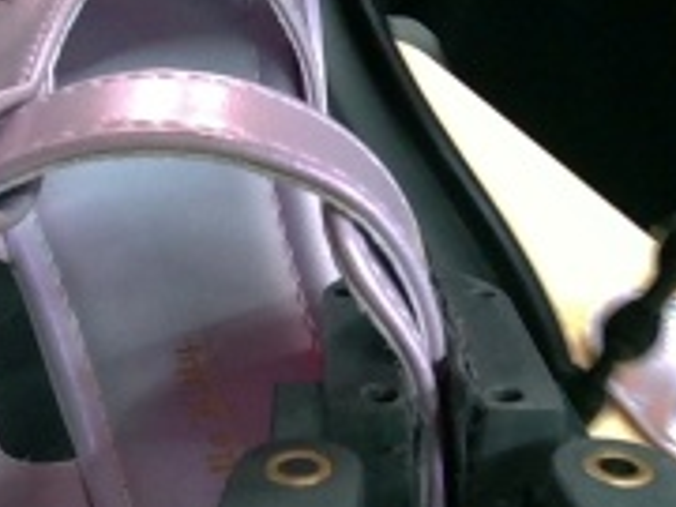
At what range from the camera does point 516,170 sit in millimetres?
477

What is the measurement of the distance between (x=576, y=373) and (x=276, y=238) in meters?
0.115

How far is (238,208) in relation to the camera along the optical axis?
5.63 inches

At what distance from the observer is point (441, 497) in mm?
89

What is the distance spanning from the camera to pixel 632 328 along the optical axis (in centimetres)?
19.9

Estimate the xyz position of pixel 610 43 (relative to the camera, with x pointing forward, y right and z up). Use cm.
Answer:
(110.6, 36.2, 27.9)

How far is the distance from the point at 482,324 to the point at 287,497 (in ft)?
0.124

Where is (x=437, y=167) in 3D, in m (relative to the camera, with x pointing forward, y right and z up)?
(0.241, 0.029, 0.025)

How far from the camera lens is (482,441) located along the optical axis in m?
0.080

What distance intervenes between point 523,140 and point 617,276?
0.375 ft

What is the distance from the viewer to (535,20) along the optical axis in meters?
1.172

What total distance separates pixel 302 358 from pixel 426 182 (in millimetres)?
117

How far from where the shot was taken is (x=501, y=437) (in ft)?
0.262

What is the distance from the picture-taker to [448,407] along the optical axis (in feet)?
0.296

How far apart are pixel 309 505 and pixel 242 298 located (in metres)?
0.075

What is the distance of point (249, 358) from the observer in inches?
5.32

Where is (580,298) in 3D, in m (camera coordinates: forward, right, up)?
(0.407, 0.120, -0.023)
